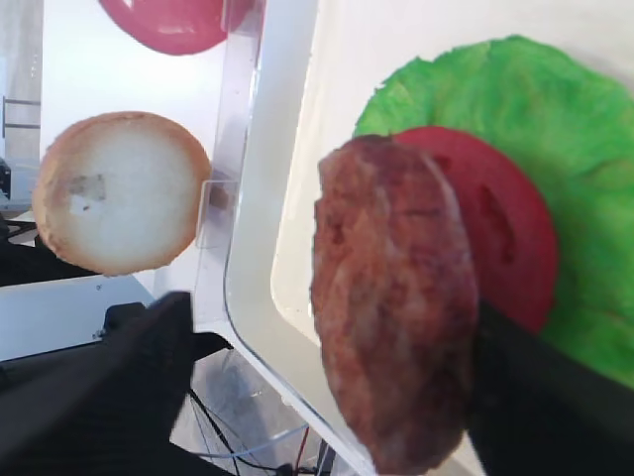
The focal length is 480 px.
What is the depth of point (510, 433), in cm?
8.7
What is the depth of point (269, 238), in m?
0.266
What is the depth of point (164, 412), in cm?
10.4
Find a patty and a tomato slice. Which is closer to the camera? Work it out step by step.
Patty: pixel (396, 308), depth ≈ 10.0 cm
Tomato slice: pixel (510, 243), depth ≈ 13.5 cm
Comparison: 10.0 < 13.5
Closer to the camera: patty
